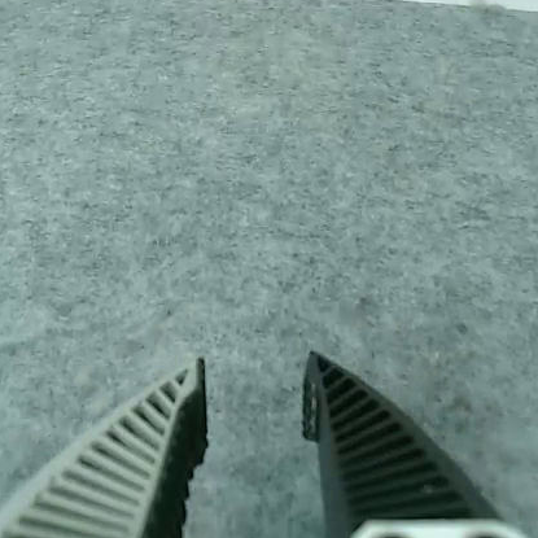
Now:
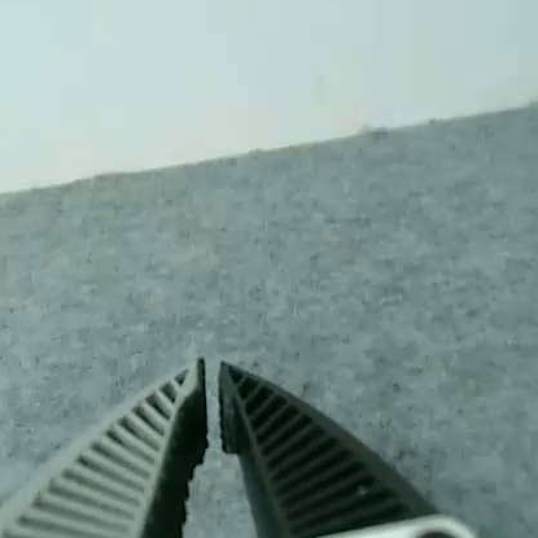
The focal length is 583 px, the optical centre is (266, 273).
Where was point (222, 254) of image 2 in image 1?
[289, 117]
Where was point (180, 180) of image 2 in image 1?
[251, 8]
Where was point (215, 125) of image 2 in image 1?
out of view
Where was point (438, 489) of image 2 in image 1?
[488, 451]
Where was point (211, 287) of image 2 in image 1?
[273, 155]
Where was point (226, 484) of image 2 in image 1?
[263, 389]
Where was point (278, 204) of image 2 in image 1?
[360, 70]
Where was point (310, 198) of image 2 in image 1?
[399, 74]
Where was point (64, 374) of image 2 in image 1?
[96, 216]
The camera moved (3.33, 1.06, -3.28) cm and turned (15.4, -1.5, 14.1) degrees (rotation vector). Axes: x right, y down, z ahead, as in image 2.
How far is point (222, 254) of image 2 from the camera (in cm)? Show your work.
Match in image 1: (289, 117)
Lens distortion: small
With the camera's turn undone = (289, 117) rotated by (-15.4, 1.5, -14.1) degrees = (285, 273)
Shift in x = 285 - 222 = 63 px
Pixels from centre = 285 - 266 = 19 px
Depth = (focal length * move right - pixels from centre * move ahead) / shift = (583 * 3.33 - 19 * (-3.28)) / 63 = (1941.39 - (-62.32)) / 63 = 2003.71 / 63 = 31.8 cm
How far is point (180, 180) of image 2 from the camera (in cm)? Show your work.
Match in image 1: (251, 8)
Lens distortion: small
With the camera's turn undone = (251, 8) rotated by (-15.4, 1.5, -14.1) degrees = (226, 188)
Shift in x = 226 - 180 = 46 px
Pixels from centre = 226 - 266 = -40 px
Depth = (focal length * move right - pixels from centre * move ahead) / shift = (583 * 3.33 - (-40) * (-3.28)) / 46 = (1941.39 - 131.2) / 46 = 1810.19 / 46 = 39.4 cm
